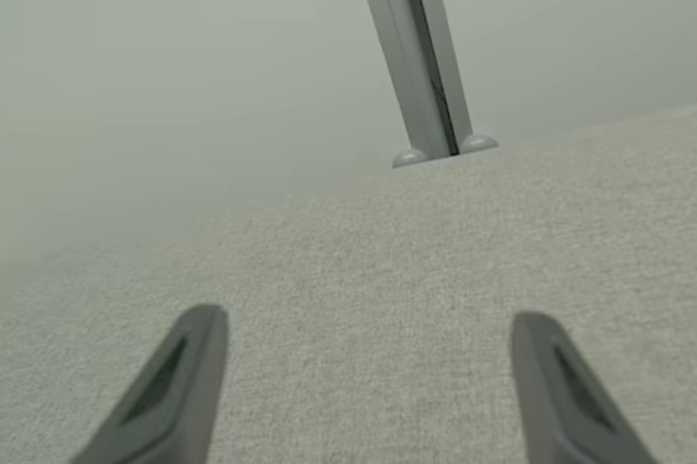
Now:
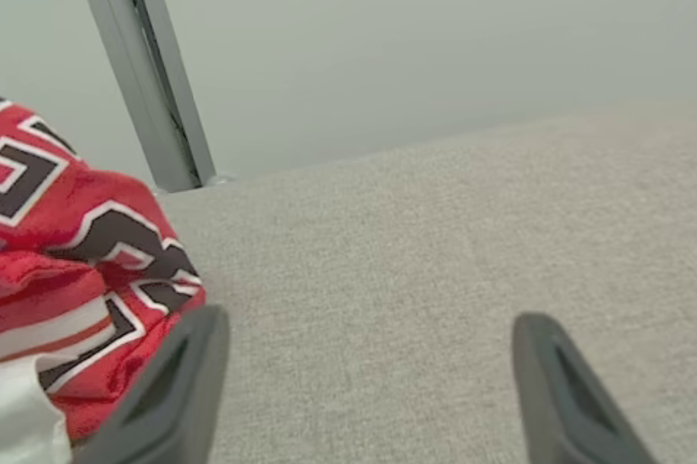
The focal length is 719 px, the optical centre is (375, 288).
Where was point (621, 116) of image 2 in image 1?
out of view
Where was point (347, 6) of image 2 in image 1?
out of view
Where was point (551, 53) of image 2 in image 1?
out of view
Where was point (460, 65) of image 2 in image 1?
out of view
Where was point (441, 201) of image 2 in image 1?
out of view
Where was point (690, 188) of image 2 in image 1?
out of view
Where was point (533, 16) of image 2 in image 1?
out of view
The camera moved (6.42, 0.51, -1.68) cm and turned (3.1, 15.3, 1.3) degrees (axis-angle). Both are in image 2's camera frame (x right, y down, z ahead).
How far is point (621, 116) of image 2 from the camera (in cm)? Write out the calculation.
Same point in image 1: out of view, so can't triangulate
Estimated depth ≈ 43.0 cm
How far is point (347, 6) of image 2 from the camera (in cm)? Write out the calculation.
Same point in image 1: out of view, so can't triangulate
Estimated depth ≈ 65.0 cm
